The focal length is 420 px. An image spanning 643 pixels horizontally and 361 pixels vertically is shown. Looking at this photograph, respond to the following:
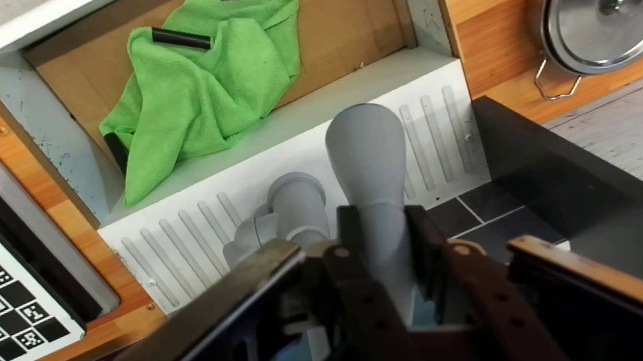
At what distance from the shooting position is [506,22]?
1.044 ft

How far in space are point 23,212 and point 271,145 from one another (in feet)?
0.665

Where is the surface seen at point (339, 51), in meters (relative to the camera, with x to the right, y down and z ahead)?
(0.017, -0.127, 0.414)

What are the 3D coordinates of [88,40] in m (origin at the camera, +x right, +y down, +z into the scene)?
(-0.205, -0.124, 0.367)

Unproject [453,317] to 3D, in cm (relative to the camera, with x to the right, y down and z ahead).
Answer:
(3.4, 3.5, 10.7)

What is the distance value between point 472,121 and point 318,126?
0.128 meters

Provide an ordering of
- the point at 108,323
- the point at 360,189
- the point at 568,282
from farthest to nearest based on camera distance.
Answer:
the point at 108,323, the point at 360,189, the point at 568,282

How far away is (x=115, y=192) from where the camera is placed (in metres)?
0.408

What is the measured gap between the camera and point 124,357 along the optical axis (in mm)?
82

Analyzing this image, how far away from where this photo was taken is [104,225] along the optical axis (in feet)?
1.176

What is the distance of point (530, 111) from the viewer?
351 mm

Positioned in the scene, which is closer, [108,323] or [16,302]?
[16,302]

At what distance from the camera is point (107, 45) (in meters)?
0.370

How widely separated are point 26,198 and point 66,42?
14.2cm

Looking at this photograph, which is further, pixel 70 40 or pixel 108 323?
pixel 108 323

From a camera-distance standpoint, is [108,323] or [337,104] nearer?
[337,104]

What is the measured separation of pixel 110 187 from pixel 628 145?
435 mm

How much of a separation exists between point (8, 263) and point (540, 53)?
1.396ft

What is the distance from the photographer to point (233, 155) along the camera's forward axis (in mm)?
365

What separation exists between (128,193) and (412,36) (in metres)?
0.298

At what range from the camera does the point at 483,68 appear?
0.331 metres

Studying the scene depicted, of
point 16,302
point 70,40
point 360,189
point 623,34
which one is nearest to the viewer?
point 360,189

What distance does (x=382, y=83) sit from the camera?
35.7 cm
